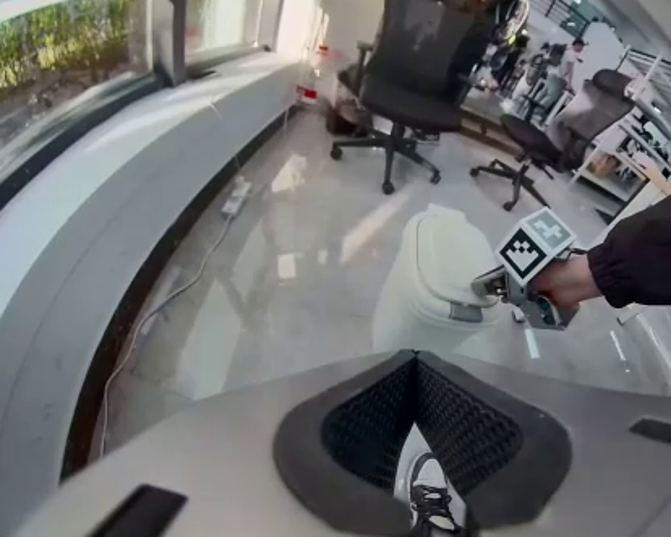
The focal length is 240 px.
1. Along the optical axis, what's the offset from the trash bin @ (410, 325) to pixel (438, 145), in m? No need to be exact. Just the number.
1.22
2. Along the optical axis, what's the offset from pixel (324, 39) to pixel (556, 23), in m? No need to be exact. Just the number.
0.72
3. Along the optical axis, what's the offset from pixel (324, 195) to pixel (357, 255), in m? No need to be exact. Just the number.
-0.17
